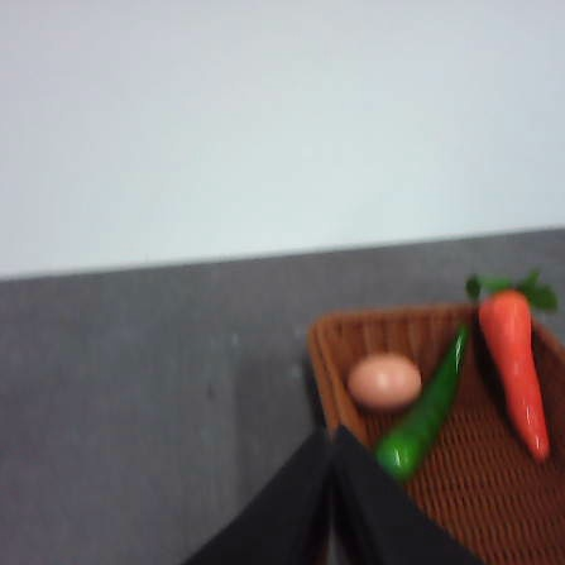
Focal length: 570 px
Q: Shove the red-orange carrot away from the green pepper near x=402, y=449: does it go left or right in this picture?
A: Right.
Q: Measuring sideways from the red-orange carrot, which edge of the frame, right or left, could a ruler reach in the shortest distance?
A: Right.
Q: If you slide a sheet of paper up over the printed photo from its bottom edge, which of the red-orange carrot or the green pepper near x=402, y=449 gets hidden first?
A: The green pepper.
